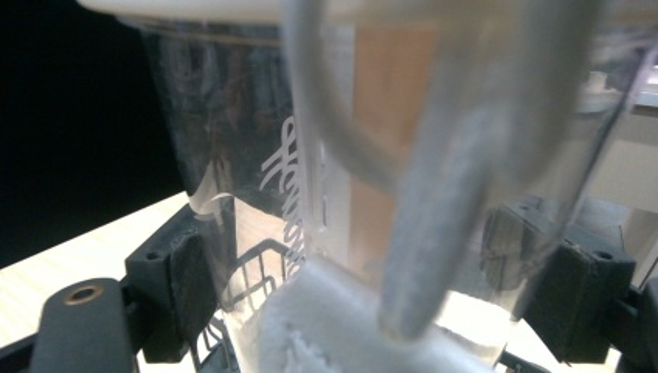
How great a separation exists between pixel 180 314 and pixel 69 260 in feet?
1.53

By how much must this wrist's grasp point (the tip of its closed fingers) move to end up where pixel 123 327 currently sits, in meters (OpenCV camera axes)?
(-0.042, 0.016, -0.058)

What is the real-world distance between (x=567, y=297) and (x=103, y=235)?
21.45 inches

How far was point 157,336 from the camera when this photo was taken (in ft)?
0.23

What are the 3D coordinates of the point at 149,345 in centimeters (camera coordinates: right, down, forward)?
(-3.7, 3.3, 7.0)

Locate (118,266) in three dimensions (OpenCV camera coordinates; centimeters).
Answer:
(-25.9, 9.9, 41.4)

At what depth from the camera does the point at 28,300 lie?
14.29 inches

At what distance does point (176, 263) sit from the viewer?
0.223 ft

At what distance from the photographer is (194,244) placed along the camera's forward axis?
76mm

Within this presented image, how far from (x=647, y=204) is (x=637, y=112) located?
13.79 inches

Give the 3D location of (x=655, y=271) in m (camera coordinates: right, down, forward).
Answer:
(1.184, 0.307, 1.216)

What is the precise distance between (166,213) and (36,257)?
0.16m

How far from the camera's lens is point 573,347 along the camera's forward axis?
7.0 centimetres

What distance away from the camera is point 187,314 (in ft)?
0.23

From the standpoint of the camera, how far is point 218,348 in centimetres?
29.2

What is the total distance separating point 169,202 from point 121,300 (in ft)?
1.78

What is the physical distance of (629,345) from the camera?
0.06 metres

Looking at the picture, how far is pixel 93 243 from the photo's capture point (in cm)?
45.4

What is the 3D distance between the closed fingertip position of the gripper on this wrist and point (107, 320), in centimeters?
7.5
